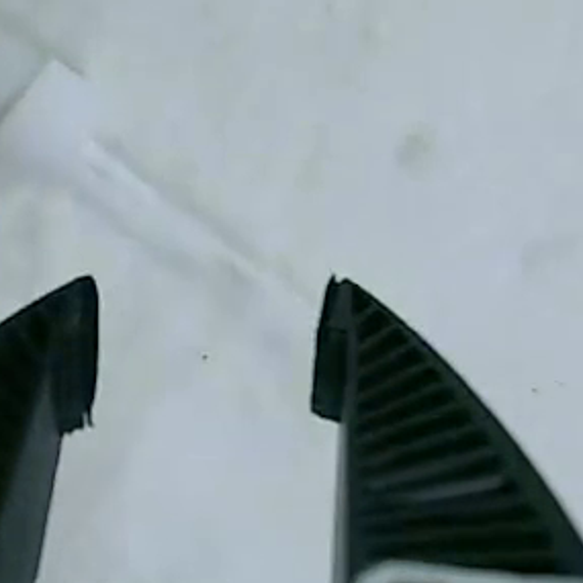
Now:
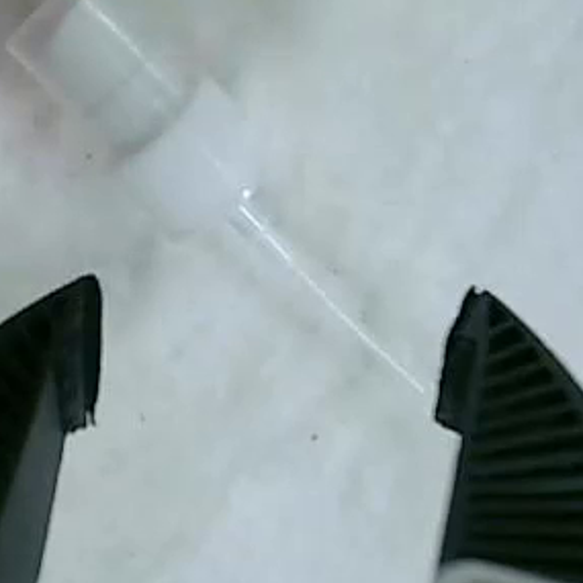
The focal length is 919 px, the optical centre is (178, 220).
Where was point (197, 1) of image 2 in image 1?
[36, 10]
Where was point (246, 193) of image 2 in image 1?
[101, 147]
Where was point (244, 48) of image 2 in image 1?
[80, 41]
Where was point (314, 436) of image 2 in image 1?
[197, 354]
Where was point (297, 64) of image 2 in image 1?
[123, 48]
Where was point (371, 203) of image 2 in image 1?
[203, 150]
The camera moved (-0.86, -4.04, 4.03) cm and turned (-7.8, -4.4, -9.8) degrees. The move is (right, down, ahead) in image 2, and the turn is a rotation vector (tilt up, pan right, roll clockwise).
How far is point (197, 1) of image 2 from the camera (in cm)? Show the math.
In image 1: (36, 10)
Lens distortion: small
Corrected for the turn = (36, 10) rotated by (7.8, 4.4, 9.8) degrees = (153, -140)
Disparity in y = -140 − 1 = -141 px
Pixels from centre = -140 − 220 = -360 px
Depth = (focal length × move down − pixels from centre × move ahead) ÷ disparity = (919 × (-4.04) − (-360) × 4.03) ÷ (-141) = (-3712.76 − (-1450.8)) ÷ (-141) = -2261.96 ÷ (-141) = 16.0 cm
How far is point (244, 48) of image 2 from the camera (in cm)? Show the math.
In image 1: (80, 41)
Lens distortion: small
Corrected for the turn = (80, 41) rotated by (7.8, 4.4, 9.8) degrees = (192, -100)
Disparity in y = -100 − 48 = -148 px
Pixels from centre = -100 − 220 = -320 px
Depth = (focal length × move down − pixels from centre × move ahead) ÷ disparity = (919 × (-4.04) − (-320) × 4.03) ÷ (-148) = (-3712.76 − (-1289.6)) ÷ (-148) = -2423.16 ÷ (-148) = 16.4 cm
